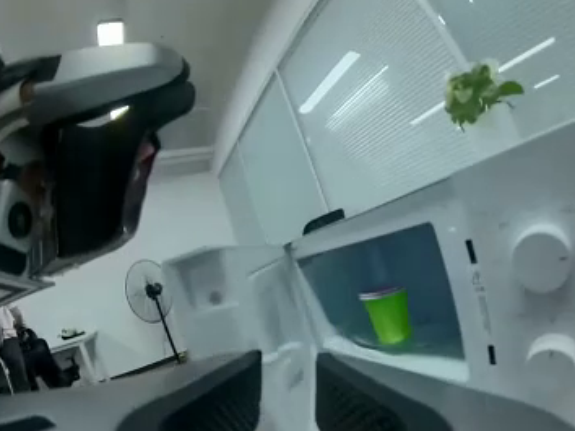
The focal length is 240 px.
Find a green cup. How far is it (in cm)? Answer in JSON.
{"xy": [385, 316], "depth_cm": 33.2}
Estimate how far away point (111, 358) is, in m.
2.65
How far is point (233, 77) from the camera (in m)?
2.36
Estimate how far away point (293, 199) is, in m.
1.98
